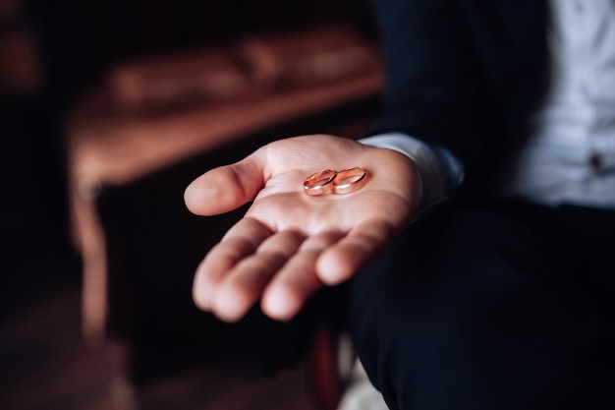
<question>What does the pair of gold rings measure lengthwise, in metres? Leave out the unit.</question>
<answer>0.037</answer>
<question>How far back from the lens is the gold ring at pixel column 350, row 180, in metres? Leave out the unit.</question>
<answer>0.476</answer>
